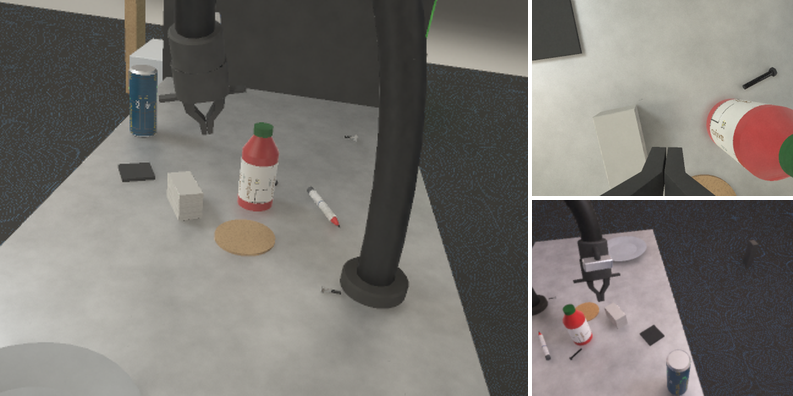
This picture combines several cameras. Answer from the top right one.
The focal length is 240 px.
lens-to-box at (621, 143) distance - 21.4 cm
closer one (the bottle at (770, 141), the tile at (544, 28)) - the bottle
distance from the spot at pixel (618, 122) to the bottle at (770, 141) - 12.7 cm
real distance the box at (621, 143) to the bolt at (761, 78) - 16.7 cm
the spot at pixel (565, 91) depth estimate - 25.2 cm
